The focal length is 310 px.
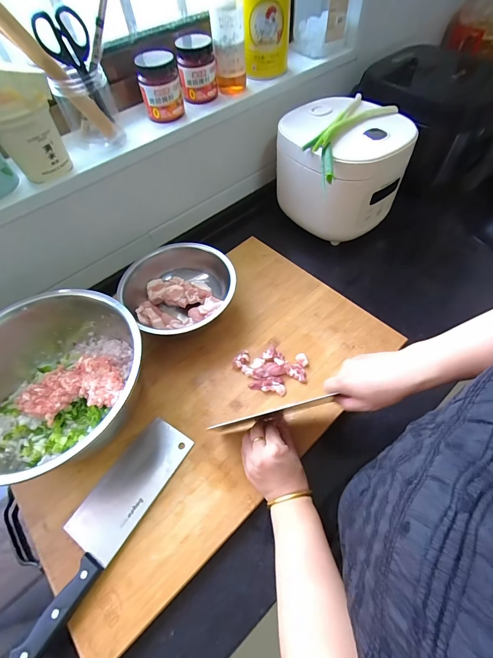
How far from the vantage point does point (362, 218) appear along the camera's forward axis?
600 mm

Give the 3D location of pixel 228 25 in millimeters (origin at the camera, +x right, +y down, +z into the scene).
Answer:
(-30, -524, 533)

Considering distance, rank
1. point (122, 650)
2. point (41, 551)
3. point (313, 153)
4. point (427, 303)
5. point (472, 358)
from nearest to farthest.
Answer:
1. point (472, 358)
2. point (122, 650)
3. point (41, 551)
4. point (313, 153)
5. point (427, 303)

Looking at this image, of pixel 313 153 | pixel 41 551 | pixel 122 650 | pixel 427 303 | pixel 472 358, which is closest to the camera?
pixel 472 358

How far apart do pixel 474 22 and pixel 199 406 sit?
1180 mm

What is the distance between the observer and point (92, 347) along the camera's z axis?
0.529 m

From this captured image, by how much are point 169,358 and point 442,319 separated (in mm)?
947

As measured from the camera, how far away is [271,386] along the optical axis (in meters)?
0.483

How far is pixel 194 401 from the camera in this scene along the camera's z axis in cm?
48.6

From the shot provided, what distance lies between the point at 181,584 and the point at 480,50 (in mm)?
1309

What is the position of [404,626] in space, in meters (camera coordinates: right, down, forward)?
(0.075, 0.141, 0.146)

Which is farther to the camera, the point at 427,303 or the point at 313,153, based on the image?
the point at 427,303

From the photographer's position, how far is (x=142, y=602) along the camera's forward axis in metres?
0.357

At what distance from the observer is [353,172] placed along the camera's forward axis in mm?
511

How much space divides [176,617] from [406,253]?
3.243 feet

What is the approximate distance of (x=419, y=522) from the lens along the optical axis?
6.55 inches

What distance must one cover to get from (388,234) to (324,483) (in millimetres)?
675

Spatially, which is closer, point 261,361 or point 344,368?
point 344,368

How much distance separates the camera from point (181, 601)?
1.188 feet

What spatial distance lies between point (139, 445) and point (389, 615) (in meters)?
0.375

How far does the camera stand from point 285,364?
19.50 inches

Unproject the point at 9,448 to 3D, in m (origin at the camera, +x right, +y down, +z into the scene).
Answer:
(-0.338, 0.170, 0.440)

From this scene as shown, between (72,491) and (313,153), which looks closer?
(72,491)
